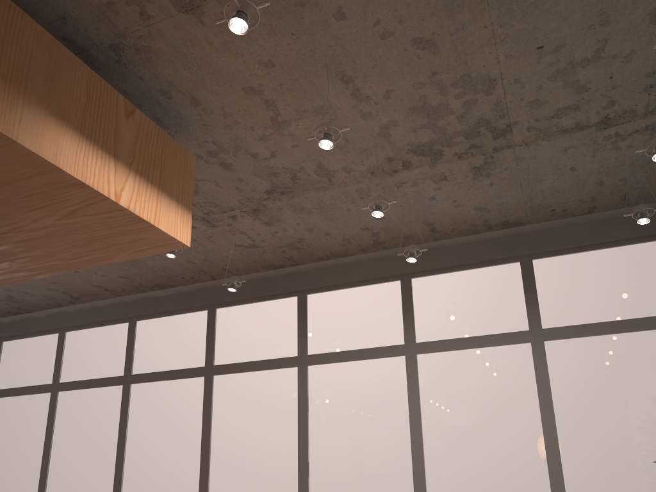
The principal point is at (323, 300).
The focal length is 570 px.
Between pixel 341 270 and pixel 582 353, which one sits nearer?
pixel 582 353

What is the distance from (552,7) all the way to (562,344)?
259 cm

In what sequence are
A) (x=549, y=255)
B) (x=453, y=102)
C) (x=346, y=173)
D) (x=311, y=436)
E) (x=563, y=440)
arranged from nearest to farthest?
(x=453, y=102) → (x=346, y=173) → (x=563, y=440) → (x=549, y=255) → (x=311, y=436)

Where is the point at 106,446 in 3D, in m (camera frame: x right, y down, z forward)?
(-2.25, 1.50, 5.83)

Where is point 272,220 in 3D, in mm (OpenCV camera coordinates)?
(-415, -655, 4583)

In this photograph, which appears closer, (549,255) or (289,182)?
(289,182)

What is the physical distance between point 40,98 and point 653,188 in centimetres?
407

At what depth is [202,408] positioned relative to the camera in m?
5.50

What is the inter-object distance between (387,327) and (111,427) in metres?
3.09

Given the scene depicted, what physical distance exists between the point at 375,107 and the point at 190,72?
3.40ft

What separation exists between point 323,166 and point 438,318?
175cm

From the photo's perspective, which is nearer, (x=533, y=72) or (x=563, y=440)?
(x=533, y=72)

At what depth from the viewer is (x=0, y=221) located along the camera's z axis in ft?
9.25

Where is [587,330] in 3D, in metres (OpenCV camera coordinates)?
(2.02, 0.22, 4.33)

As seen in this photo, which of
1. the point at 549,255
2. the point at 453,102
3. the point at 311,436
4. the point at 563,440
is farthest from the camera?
the point at 311,436

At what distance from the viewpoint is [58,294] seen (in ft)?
20.4

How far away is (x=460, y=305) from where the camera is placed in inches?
188

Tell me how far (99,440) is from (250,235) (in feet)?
9.28

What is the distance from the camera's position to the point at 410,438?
4633mm

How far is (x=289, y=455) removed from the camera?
501 centimetres

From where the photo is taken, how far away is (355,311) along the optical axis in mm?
5151

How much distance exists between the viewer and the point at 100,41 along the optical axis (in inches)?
108

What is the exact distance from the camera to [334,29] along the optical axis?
106 inches
